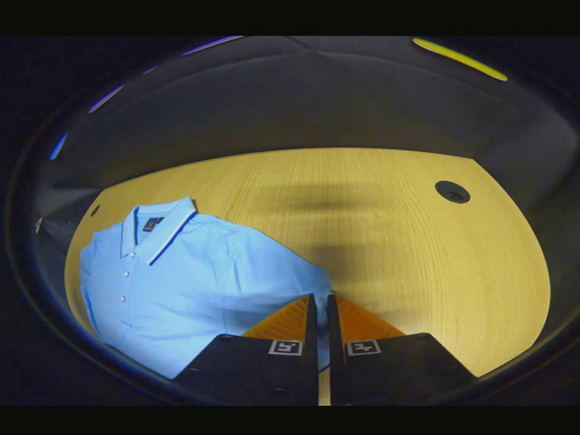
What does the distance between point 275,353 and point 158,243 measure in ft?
0.83

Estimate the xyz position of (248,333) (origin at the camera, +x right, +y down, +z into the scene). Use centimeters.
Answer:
(-2.6, 7.2, 8.8)

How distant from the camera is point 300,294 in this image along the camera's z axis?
0.16 m

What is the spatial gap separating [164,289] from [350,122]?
0.40 metres

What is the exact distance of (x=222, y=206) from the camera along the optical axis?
27.8 cm

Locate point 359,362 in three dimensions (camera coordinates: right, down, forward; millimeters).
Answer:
(24, 66, 52)

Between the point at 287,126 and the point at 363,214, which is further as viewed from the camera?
the point at 287,126

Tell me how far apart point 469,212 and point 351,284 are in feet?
0.71

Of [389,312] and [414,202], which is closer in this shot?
[389,312]

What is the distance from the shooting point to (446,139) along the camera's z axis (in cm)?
26.7

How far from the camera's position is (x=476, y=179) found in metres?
0.23

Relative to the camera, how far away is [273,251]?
0.20 metres

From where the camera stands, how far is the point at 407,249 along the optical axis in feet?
0.57

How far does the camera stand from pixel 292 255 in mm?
191

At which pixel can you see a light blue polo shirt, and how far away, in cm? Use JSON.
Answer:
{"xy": [187, 278], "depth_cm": 19.6}

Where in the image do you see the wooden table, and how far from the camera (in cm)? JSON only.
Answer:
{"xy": [405, 241], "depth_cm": 18.1}

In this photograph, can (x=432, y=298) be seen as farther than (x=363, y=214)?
No

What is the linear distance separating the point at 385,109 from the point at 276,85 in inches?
7.29

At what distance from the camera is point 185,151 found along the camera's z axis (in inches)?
14.92
